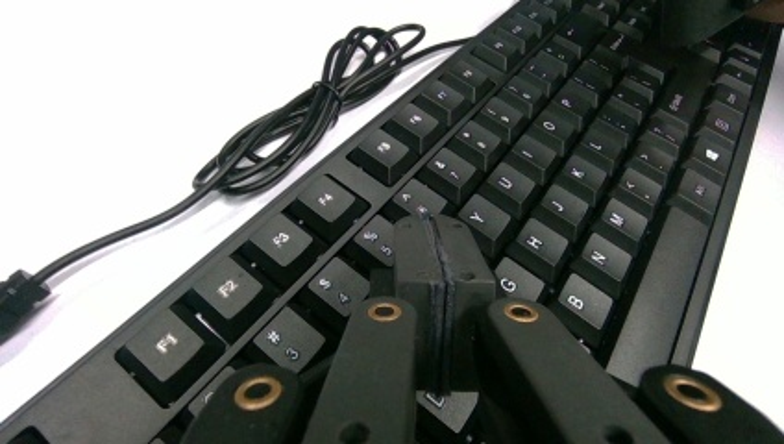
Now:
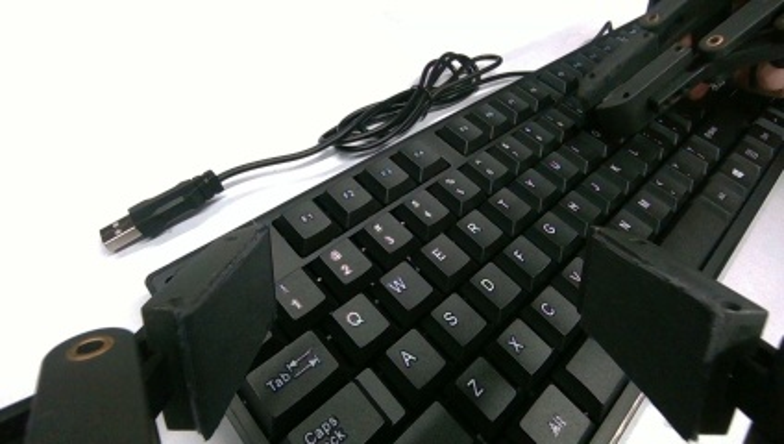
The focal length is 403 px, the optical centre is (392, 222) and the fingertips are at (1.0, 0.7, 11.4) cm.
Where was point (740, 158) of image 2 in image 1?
[711, 132]
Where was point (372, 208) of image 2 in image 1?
[263, 302]
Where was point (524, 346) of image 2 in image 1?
out of view
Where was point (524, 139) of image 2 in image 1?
[462, 150]
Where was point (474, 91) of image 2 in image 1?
[395, 76]
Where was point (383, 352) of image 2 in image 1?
out of view
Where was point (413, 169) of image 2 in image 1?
[319, 224]
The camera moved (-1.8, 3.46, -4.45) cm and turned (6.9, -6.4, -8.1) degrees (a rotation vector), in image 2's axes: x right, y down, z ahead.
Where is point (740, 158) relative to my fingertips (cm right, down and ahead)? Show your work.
Same point in image 1: (711, 132)
Lens distortion: small
With the camera's turn undone = (711, 132) rotated by (-6.9, 6.4, 8.1) degrees = (794, 228)
Disparity in y = 228 − 158 = 70 px
Pixels from centre = 228 − 222 = 6 px
Depth = (focal length × move down − pixels from centre × move ahead) / disparity = (403 × 3.46 − 6 × (-4.45)) / 70 = (1394.38 − (-26.7)) / 70 = 1421.08 / 70 = 20.3 cm
Right of the camera ≈ 17.8 cm
Down from the camera ≈ -3.3 cm
From the fingertips = (right, down, depth) − fingertips = (17.8, -3.3, 20.3) − (1.0, 0.7, 11.4) = (16.8, -4.0, 8.9) cm
Between the fingers? no
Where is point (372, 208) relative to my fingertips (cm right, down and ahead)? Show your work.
Same point in image 1: (263, 302)
Lens distortion: small
With the camera's turn undone = (263, 302) rotated by (-6.9, 6.4, 8.1) degrees = (295, 334)
Disparity in y = 334 − 208 = 126 px
Pixels from centre = 334 − 222 = 112 px
Depth = (focal length × move down − pixels from centre × move ahead) / disparity = (403 × 3.46 − 112 × (-4.45)) / 126 = (1394.38 − (-498.4)) / 126 = 1892.78 / 126 = 15.0 cm
Right of the camera = (x − centre x) × depth / focal length = (372 − 392) × 15.0 / 403 = -0.7 cm
Down from the camera = (y − centre y) × depth / focal length = (208 − 222) × 15.0 / 403 = -0.5 cm
From the fingertips = (right, down, depth) − fingertips = (-0.7, -0.5, 15.0) − (1.0, 0.7, 11.4) = (-1.7, -1.2, 3.6) cm
Between the fingers? no
